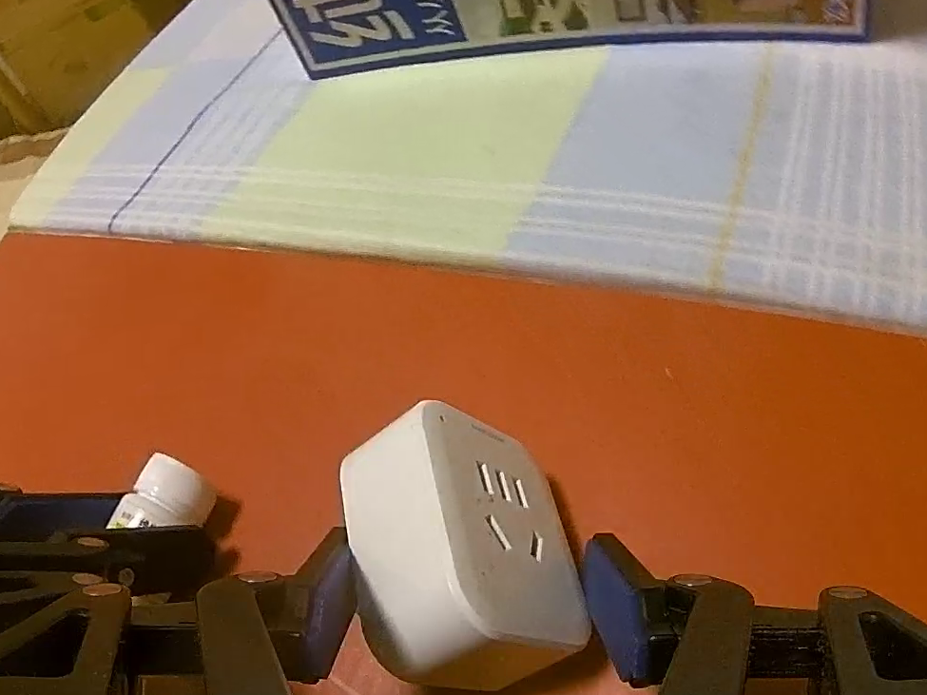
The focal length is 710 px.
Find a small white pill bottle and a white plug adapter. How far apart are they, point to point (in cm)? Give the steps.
Small white pill bottle: pixel (166, 493), depth ≈ 19.2 cm
White plug adapter: pixel (456, 536), depth ≈ 11.7 cm
Offset across the image ≈ 8.6 cm
Depth offset = 19.2 − 11.7 = 7.5 cm
Straight-line distance = √(offset across the image² + depth offset²) = √(8.6² + 7.5²) = 11.4 cm
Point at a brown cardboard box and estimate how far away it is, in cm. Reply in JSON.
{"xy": [76, 0], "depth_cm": 89.4}
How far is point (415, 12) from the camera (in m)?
0.299
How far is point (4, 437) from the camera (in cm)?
26.8
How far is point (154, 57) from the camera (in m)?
0.443
